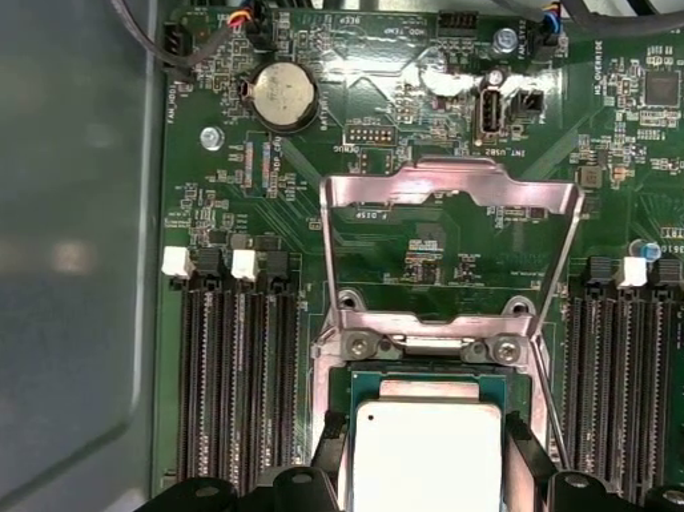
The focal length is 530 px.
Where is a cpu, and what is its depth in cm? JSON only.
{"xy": [427, 470], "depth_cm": 14.7}
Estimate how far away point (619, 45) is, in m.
0.17
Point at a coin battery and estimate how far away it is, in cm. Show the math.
Pixel: (285, 95)
Edges: (261, 64), (305, 127)
Apparent size = sqrt((305 - 261)**2 + (127 - 64)**2) = 77 px
Real size ~ 2.5 cm
Depth = focal length * real size / apparent size = 530 * 2.5 / 77 = 17.2 cm
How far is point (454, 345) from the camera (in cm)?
16.3
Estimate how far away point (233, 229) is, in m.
0.17
